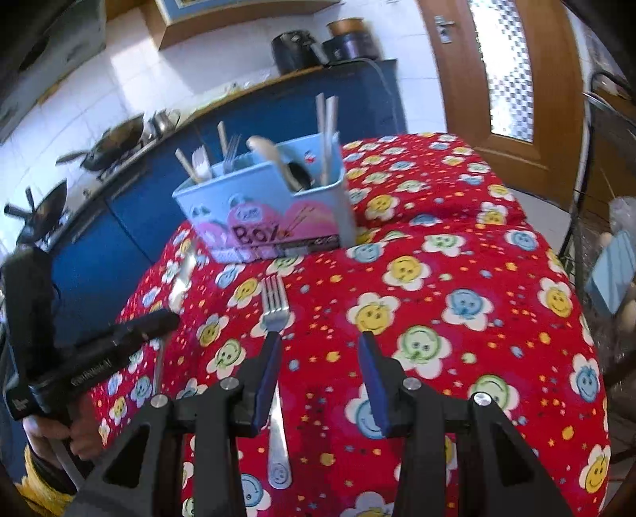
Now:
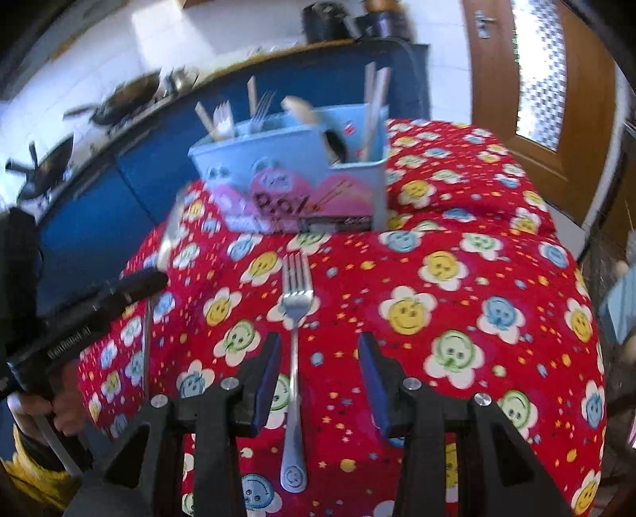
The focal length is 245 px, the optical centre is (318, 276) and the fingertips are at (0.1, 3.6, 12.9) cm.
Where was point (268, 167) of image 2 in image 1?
[240, 202]
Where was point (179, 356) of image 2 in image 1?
[177, 376]
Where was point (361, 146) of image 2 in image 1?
[321, 172]
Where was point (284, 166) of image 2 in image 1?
[253, 200]
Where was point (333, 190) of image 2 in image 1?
[298, 216]
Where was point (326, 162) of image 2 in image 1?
[289, 191]
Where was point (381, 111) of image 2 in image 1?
[333, 138]
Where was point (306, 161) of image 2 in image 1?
[271, 193]
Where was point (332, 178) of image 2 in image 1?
[296, 205]
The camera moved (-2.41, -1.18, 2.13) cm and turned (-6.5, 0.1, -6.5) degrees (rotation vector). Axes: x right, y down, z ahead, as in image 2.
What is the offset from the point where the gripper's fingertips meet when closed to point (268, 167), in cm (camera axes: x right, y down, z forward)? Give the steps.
In image 1: (240, 202)
Lens distortion: too large to triangulate
Depth by eye ≈ 19.1 cm
Right of the camera ≈ -4.3 cm
Down from the camera ≈ -9.3 cm
Offset = (right, down, depth) - fingertips = (-4.3, -9.3, 19.1) - (0.1, 3.6, 12.9) = (-4.4, -12.9, 6.2) cm
Between the fingers? no
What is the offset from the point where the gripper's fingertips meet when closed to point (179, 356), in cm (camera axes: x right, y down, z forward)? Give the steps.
In image 1: (177, 376)
Lens distortion: too large to triangulate
Depth by eye ≈ 18.7 cm
Right of the camera ≈ -12.6 cm
Down from the camera ≈ 7.2 cm
Offset = (right, down, depth) - fingertips = (-12.6, 7.2, 18.7) - (0.1, 3.6, 12.9) = (-12.7, 3.6, 5.8) cm
Between the fingers? no
